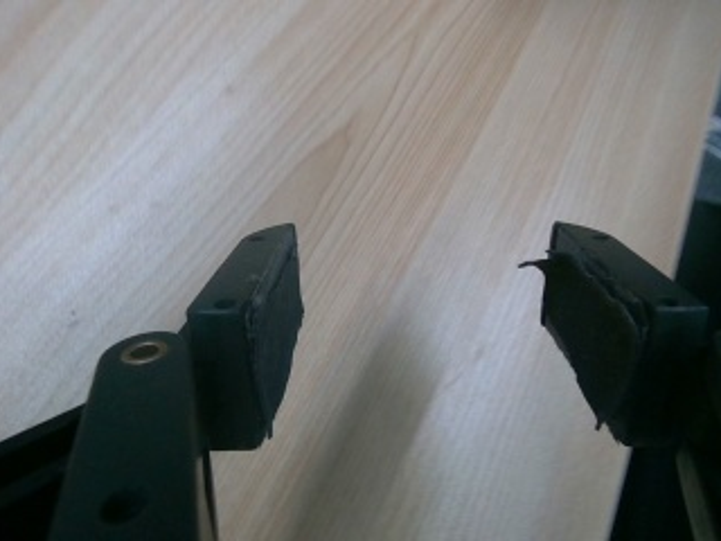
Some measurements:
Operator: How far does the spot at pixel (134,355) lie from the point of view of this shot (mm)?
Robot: Approximately 75mm.
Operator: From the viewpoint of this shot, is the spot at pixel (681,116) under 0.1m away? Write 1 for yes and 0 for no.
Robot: 0
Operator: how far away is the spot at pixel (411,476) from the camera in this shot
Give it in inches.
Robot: Approximately 5.0in.
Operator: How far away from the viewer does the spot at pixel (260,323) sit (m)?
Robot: Approximately 0.079m.
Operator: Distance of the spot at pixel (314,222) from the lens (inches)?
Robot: Approximately 5.8in.
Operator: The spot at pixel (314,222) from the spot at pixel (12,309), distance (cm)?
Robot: Approximately 8.0cm.
